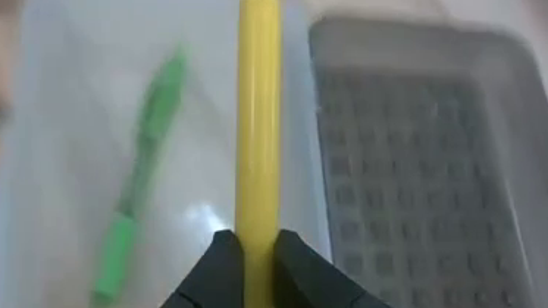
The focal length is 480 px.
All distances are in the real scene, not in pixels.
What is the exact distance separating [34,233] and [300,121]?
5.07 inches

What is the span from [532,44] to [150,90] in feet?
0.842

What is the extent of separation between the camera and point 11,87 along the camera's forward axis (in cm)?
21.8

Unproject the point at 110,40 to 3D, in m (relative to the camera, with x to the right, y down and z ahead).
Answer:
(-0.085, -0.060, 0.241)

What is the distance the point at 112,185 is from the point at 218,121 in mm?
62

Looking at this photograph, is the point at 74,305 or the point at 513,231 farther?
the point at 513,231

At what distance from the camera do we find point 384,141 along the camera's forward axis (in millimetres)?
268

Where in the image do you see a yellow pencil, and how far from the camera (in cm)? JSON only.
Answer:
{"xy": [257, 153], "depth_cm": 9.9}

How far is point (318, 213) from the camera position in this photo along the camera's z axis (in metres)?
0.208

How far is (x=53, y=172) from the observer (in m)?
0.206

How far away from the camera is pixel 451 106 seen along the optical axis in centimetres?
29.0

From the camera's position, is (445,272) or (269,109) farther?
(445,272)

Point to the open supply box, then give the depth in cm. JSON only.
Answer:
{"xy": [160, 153], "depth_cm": 22.4}

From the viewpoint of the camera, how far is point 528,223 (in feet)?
0.865

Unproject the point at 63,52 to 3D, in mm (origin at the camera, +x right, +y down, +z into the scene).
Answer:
(-106, -52, 230)

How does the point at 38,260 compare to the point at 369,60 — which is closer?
the point at 38,260

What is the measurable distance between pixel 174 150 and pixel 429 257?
0.453 ft

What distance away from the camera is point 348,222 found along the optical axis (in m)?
0.243

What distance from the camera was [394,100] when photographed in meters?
0.280
